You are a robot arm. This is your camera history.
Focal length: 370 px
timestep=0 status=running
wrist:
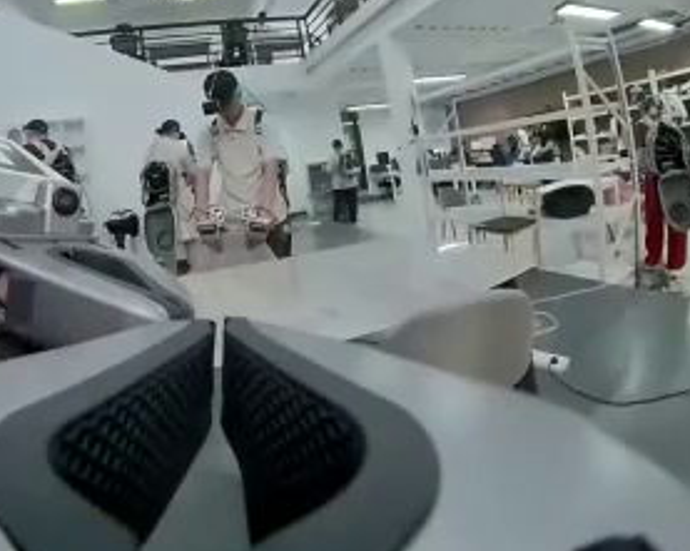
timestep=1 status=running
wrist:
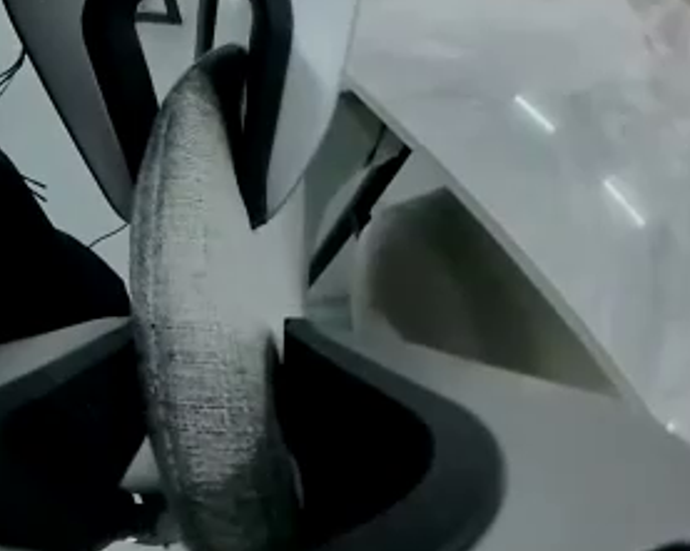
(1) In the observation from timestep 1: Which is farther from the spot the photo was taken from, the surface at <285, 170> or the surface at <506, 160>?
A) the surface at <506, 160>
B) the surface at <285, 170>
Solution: A
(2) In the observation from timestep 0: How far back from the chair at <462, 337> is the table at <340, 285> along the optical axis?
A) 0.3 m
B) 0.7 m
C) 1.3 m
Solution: A
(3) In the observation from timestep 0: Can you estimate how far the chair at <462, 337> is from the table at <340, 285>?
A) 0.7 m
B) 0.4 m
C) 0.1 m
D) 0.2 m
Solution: B
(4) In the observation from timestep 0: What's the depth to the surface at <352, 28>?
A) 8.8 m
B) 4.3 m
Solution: B
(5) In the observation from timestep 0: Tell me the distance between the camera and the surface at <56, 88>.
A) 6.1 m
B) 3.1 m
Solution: B
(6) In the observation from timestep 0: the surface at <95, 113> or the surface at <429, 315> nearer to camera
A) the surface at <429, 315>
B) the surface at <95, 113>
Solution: A
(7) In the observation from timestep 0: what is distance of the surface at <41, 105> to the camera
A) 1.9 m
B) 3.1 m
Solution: B
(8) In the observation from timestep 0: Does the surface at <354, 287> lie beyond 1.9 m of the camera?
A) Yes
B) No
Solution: B
